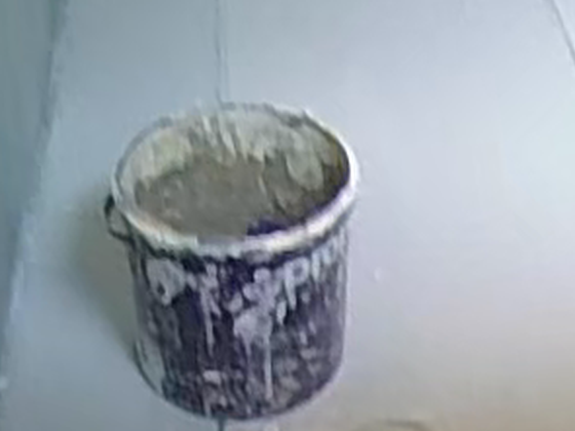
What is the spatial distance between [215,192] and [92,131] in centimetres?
96.6

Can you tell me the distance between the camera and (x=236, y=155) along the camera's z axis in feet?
3.338

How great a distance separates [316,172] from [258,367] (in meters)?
0.185

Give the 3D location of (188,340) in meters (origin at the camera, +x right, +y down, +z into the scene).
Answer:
(-0.075, 0.094, 0.928)

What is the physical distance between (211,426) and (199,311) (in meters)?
0.112

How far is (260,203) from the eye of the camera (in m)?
1.050

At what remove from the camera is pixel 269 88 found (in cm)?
201.6

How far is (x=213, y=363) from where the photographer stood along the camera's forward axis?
3.053ft

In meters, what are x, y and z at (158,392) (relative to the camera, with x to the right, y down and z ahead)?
(-0.103, 0.142, 0.981)

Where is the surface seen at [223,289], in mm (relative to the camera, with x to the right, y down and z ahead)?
(-46, 53, 880)

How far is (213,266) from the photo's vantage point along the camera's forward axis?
0.863m

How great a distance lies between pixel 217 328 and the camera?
0.908 meters

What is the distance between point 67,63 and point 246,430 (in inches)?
40.82

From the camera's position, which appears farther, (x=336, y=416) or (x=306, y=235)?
(x=336, y=416)

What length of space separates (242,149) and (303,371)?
7.55 inches

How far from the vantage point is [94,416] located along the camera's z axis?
99.9cm

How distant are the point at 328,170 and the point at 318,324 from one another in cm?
14.8

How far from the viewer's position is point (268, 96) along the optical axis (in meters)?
2.023

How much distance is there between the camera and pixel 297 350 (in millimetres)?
942

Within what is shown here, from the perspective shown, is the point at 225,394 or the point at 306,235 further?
the point at 225,394
